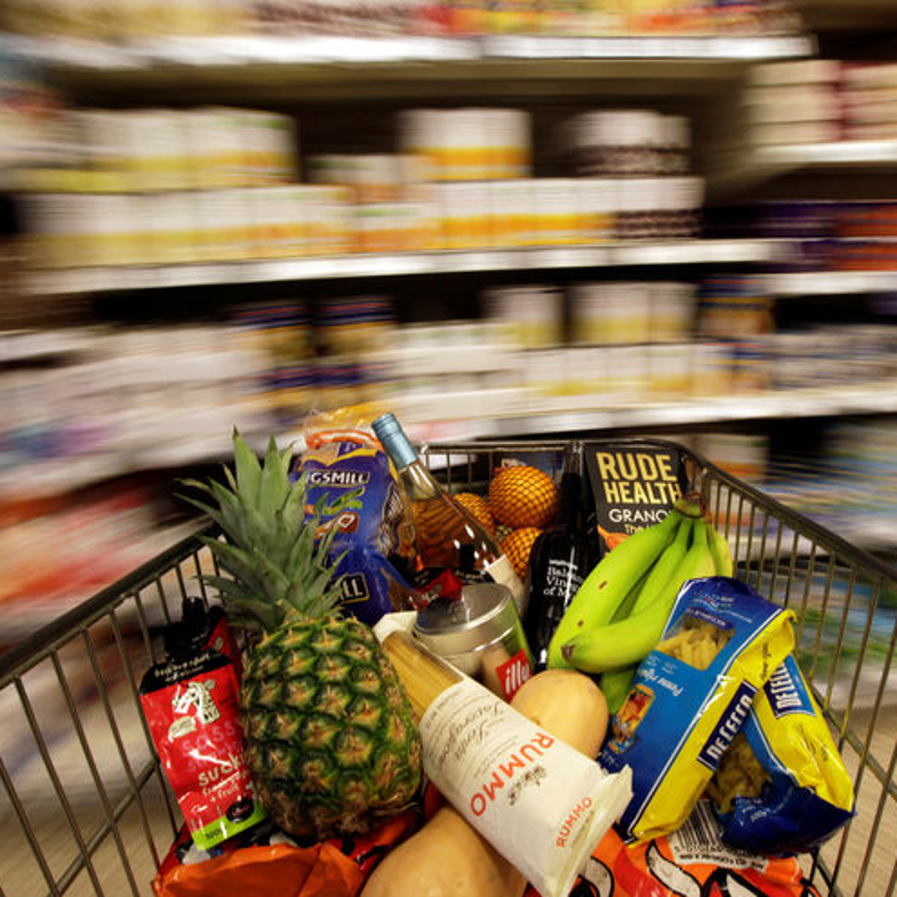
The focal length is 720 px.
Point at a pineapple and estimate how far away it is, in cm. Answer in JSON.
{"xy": [305, 662], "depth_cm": 48.2}
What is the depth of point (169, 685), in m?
0.516
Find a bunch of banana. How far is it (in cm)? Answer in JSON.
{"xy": [636, 597], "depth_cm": 71.0}
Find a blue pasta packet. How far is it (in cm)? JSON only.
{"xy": [783, 774], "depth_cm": 50.5}
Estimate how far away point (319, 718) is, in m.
0.459
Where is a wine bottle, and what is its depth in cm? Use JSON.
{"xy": [560, 559], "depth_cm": 74.2}
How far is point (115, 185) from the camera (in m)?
0.795
